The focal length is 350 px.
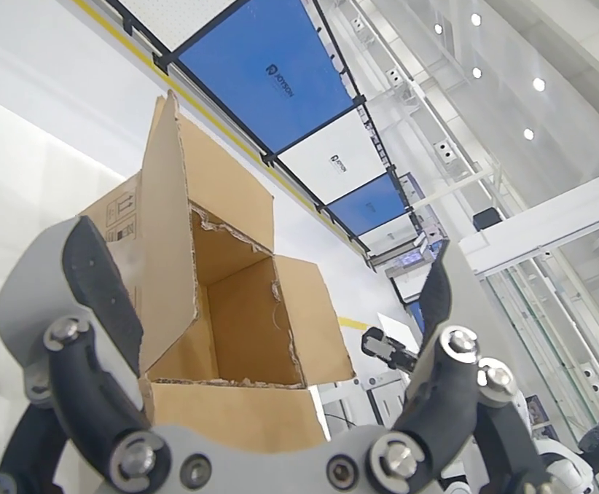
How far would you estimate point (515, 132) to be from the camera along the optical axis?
6.24 m

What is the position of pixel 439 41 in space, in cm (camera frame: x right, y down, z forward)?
(271.5, -399.0, 668.8)

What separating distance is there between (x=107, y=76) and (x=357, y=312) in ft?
10.82

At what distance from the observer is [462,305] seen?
0.328 ft

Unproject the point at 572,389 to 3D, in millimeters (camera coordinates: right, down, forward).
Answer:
(4476, 2349, 5974)

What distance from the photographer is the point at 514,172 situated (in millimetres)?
6126

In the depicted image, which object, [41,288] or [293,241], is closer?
[41,288]

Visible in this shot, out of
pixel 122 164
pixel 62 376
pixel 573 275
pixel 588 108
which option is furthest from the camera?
pixel 573 275

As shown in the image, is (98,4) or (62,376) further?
(98,4)

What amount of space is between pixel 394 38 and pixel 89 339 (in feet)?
26.83

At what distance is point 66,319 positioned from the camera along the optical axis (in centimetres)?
7.6

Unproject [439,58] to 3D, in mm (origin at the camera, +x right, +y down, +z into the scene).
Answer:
(2742, -3704, 6799)

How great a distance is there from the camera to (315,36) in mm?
2444

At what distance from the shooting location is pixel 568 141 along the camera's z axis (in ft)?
18.14

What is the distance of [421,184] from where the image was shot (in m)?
6.44

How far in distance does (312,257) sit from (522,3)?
5343 mm

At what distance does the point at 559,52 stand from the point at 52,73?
6666 mm

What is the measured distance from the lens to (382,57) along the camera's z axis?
20.985 feet

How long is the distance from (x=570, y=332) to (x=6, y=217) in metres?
7.69

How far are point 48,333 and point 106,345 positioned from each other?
0.51 inches

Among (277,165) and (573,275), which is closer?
(277,165)

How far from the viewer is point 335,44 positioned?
2548 millimetres

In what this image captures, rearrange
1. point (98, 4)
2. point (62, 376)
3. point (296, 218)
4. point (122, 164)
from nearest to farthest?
point (62, 376) → point (122, 164) → point (98, 4) → point (296, 218)
